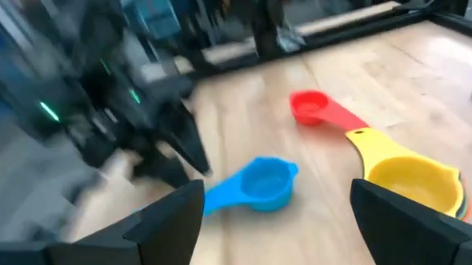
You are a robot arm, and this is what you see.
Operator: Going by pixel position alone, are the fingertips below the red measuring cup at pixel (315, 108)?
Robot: yes
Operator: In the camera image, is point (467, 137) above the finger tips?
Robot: yes
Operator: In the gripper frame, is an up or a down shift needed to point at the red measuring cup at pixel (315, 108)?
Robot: down
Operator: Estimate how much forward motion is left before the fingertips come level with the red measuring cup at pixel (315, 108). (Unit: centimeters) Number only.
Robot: 29.8
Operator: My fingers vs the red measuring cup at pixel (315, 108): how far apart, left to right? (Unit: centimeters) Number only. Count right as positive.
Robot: 8.8
